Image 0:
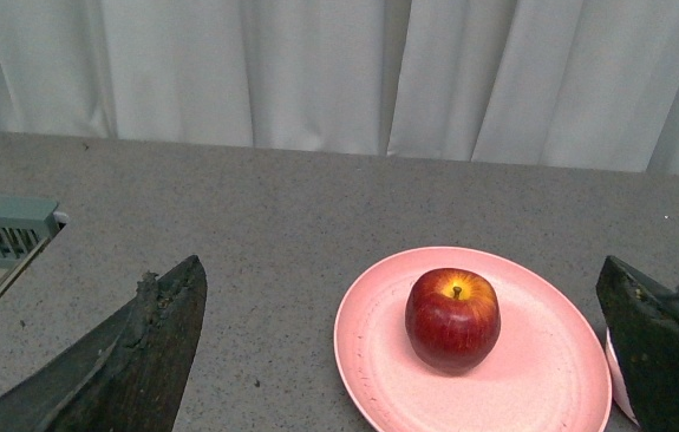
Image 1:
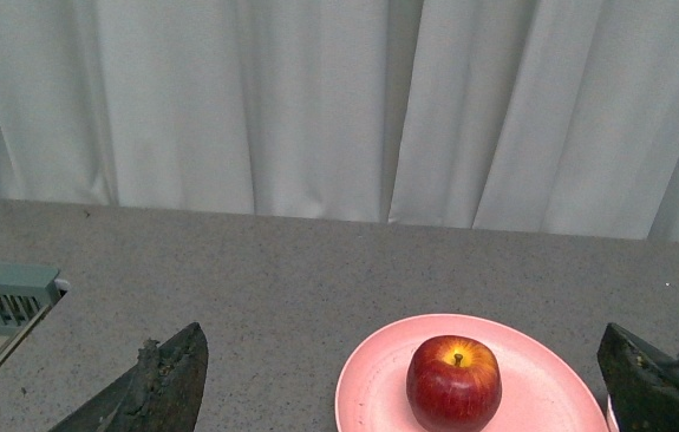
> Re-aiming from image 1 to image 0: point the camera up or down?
down
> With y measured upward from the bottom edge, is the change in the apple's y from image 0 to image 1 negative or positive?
negative
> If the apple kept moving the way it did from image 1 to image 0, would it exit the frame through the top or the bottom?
the top
